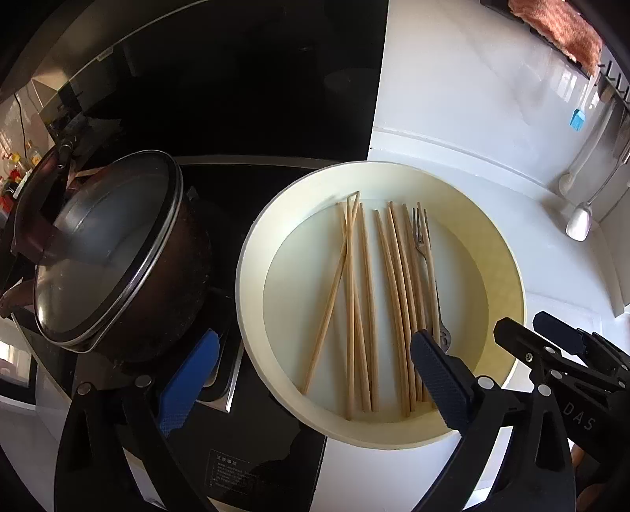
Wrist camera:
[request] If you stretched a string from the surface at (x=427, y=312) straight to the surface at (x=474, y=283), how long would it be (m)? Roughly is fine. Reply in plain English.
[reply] About 0.08 meters apart.
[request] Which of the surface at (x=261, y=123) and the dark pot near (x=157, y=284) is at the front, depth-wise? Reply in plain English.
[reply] The dark pot near (x=157, y=284), it seems.
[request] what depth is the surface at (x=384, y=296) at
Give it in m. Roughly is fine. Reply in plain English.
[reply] Its depth is about 0.24 meters.
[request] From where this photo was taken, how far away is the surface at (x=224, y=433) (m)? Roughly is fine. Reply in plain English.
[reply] 0.20 meters, roughly.
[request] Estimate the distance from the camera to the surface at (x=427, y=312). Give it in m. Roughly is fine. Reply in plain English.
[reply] Looks like 0.23 meters.
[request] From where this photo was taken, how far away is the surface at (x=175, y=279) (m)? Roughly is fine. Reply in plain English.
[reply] I'd estimate 0.15 meters.
